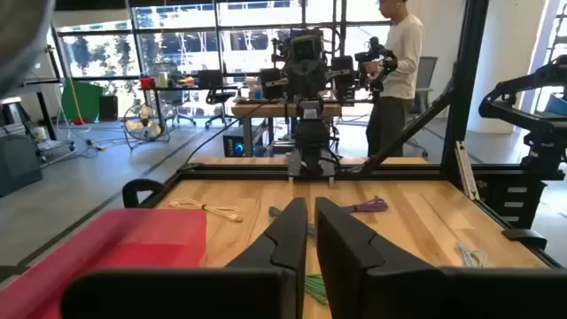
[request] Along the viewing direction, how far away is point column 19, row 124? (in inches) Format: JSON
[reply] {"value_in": 126.3}
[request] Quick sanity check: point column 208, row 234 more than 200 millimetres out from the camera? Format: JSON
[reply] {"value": true}
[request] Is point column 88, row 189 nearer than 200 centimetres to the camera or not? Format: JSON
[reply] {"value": false}
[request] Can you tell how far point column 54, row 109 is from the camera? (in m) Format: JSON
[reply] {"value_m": 3.788}
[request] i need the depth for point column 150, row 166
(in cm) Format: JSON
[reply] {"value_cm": 338.0}
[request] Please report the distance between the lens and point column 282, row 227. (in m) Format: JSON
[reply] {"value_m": 0.079}
